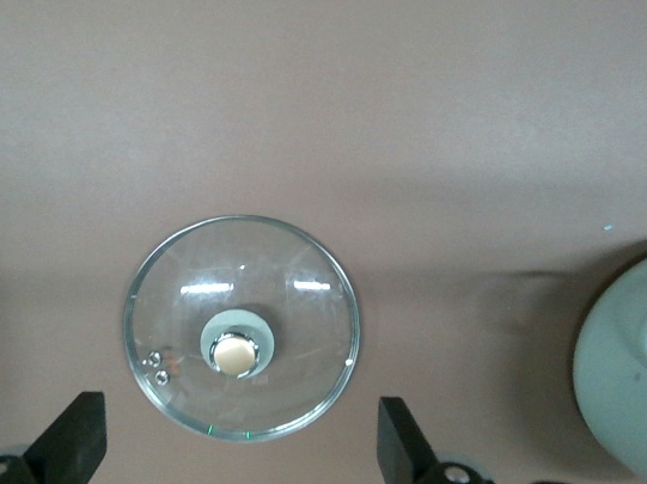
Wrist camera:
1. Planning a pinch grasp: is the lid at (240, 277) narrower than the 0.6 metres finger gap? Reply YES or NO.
YES.
